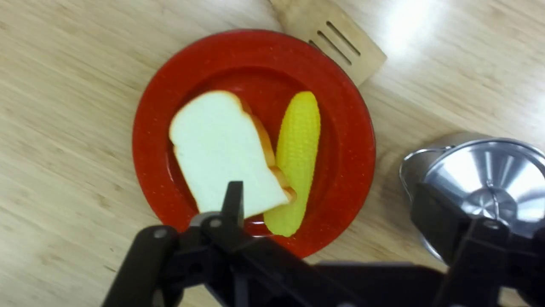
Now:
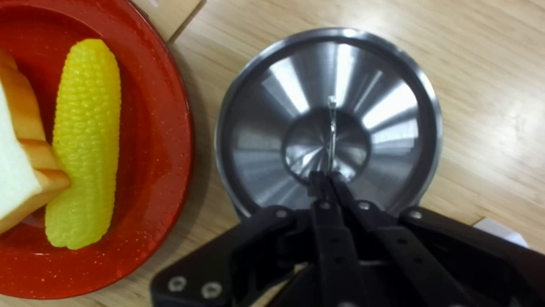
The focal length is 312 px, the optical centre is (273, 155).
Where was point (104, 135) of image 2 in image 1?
[312, 161]
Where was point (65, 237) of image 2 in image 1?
[284, 229]
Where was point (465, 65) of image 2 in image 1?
out of view
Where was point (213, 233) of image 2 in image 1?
[372, 227]
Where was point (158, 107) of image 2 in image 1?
[347, 139]
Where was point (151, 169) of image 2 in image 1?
[334, 181]
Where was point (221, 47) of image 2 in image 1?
[397, 95]
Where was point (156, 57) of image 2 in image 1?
[352, 106]
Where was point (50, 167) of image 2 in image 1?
[285, 185]
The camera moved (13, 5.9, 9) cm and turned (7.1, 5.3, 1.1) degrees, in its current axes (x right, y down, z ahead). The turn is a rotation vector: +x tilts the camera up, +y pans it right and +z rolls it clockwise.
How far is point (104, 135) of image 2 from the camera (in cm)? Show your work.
In image 1: (312, 161)
Lens distortion: small
Without the rotation = (312, 161) rotated by (-7.1, -5.3, -1.1) degrees = (284, 199)
Disparity in x = 284 - 104 = 180 px
Pixels from centre = 284 - 273 = 11 px
Depth = (focal length · move right - pixels from centre · move ahead) / disparity = (312 · 13 - 11 · 9) / 180 = (4056 - 99) / 180 = 3957 / 180 = 22.0 cm
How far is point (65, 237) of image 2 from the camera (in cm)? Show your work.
In image 1: (284, 229)
Lens distortion: small
Without the rotation = (284, 229) rotated by (-7.1, -5.3, -1.1) degrees = (257, 271)
Disparity in x = 257 - 65 = 192 px
Pixels from centre = 257 - 273 = -16 px
Depth = (focal length · move right - pixels from centre · move ahead) / disparity = (312 · 13 - (-16) · 9) / 192 = (4056 - (-144)) / 192 = 4200 / 192 = 21.9 cm
